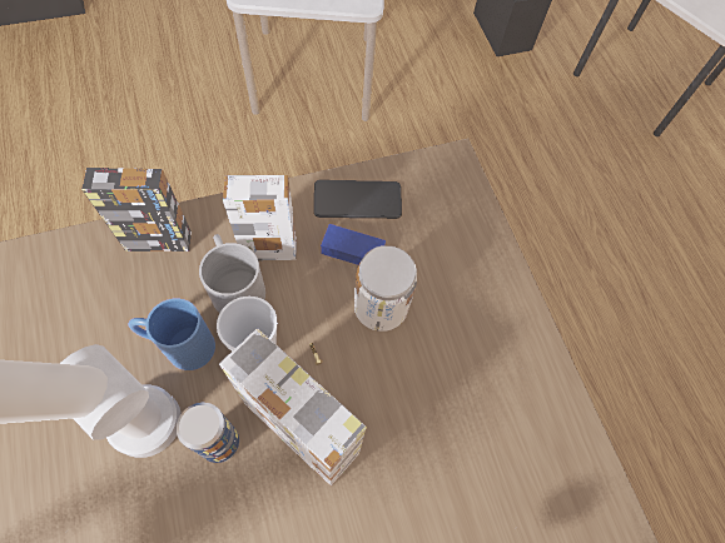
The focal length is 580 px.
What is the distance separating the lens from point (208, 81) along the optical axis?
6.841 ft

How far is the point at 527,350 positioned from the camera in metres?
0.881

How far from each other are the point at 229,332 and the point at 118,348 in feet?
0.577

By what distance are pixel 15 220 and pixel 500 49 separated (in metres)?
1.742

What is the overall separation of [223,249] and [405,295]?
0.268 m

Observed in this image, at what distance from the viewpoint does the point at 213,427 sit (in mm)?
687

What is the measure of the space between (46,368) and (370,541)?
0.449 metres

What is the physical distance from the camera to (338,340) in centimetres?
87.6

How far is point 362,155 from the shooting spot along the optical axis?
6.506 feet

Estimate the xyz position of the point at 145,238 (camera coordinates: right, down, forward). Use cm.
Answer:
(-32.0, -4.9, 88.6)

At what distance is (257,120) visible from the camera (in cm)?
202.4

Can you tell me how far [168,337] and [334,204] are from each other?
0.328 m

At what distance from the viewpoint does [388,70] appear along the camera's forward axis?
7.054 feet

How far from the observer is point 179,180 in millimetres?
1909

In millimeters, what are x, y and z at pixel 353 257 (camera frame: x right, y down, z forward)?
(-13, -23, 910)

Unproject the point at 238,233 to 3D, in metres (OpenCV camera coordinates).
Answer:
(-0.176, -0.055, 0.842)

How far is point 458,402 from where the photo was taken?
0.844 meters
